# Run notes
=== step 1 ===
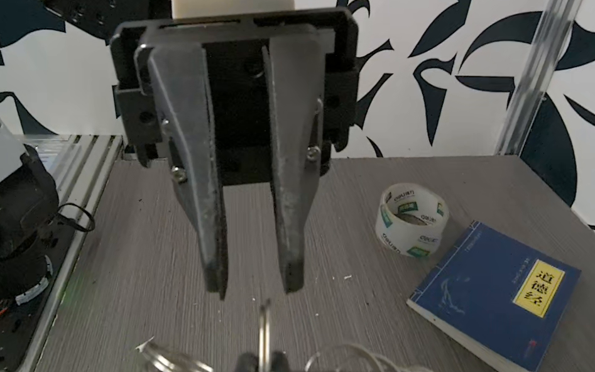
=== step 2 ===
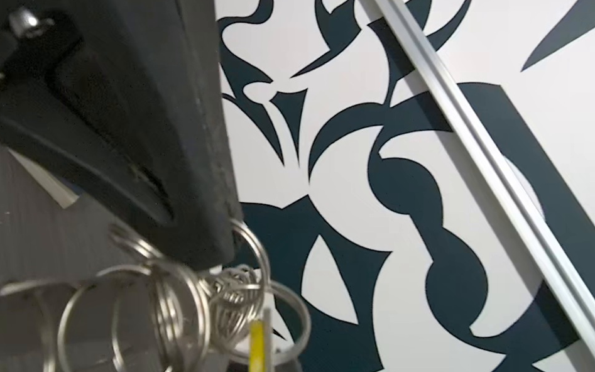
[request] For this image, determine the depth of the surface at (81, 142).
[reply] Estimated at 101 mm.
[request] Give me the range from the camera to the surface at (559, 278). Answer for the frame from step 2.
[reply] 486 mm, roughly.
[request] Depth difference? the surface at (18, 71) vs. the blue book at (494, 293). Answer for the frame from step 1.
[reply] Estimated 115 mm.
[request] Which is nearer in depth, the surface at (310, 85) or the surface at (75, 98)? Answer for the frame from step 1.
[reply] I'd say the surface at (310, 85).
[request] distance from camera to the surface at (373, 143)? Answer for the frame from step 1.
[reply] I'd say 822 mm.
